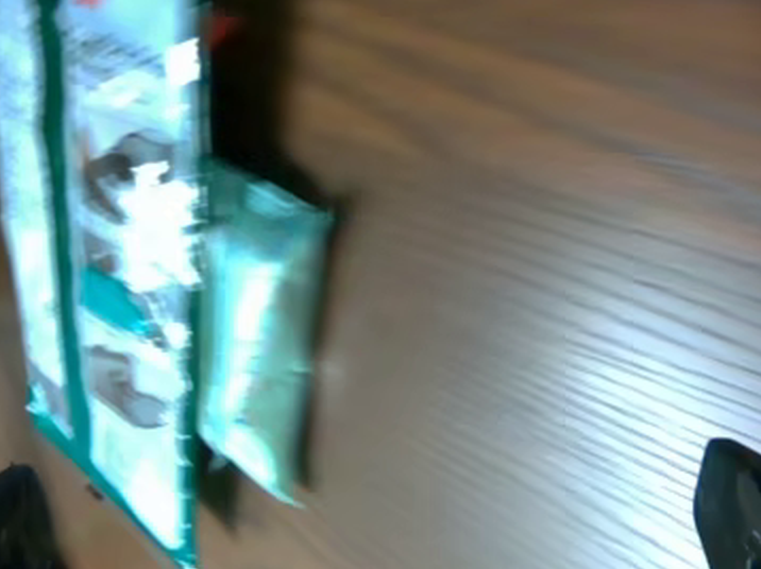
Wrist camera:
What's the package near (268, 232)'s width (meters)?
roughly 0.039 m
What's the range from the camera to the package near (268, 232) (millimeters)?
Around 230 mm.
